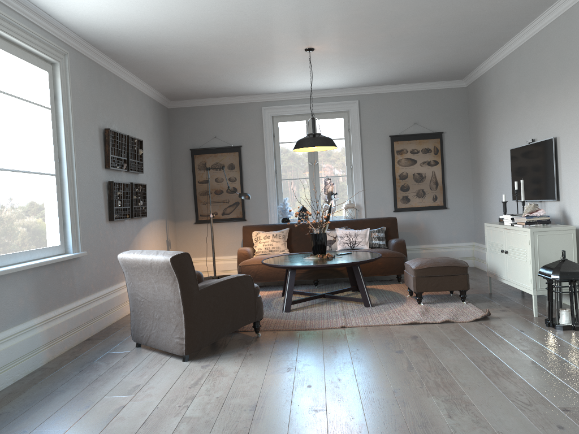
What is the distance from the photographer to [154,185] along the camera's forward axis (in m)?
6.73

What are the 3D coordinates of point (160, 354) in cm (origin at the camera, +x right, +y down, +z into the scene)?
(-99, 108, 386)

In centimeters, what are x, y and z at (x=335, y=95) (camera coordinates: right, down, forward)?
(69, -176, 746)

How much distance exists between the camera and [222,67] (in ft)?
19.3

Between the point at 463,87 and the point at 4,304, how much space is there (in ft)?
21.3

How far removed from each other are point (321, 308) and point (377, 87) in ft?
12.3

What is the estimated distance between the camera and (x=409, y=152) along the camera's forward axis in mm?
7397

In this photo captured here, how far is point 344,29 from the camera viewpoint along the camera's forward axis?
15.8ft

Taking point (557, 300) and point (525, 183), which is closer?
point (557, 300)

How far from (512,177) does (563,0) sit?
6.65 ft

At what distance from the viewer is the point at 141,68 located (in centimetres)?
573

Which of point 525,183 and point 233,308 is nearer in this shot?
point 233,308

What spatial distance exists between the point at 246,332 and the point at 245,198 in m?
2.09

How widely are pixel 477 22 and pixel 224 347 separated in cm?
385

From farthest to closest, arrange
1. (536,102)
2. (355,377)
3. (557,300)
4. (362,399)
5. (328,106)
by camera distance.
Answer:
(328,106) > (536,102) > (557,300) > (355,377) > (362,399)

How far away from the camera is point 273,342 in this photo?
398cm

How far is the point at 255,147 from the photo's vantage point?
7.55 metres

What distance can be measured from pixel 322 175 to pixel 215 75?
2250 mm

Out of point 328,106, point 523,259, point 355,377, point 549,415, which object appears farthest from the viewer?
point 328,106

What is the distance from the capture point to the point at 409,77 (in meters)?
6.96

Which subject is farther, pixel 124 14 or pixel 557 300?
pixel 124 14

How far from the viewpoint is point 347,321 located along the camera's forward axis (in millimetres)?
4486

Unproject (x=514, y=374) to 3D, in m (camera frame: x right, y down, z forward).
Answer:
(1.34, 0.96, 2.98)
